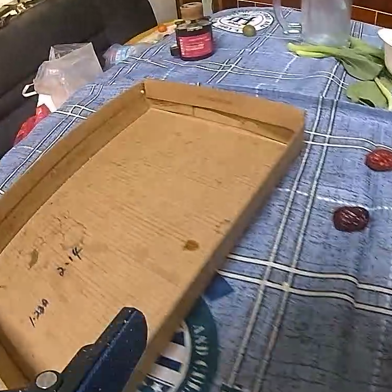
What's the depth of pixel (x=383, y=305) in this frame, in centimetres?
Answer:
I'd say 16.7 centimetres.
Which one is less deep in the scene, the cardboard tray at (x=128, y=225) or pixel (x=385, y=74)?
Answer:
The cardboard tray at (x=128, y=225) is the nearer one.
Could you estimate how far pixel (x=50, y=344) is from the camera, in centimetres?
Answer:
19.3 centimetres from the camera.
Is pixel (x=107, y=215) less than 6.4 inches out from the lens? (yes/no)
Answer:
no
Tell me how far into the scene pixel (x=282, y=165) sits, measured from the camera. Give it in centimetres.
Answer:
I'd say 24.0 centimetres.
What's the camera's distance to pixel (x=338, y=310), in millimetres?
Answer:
173 millimetres from the camera.
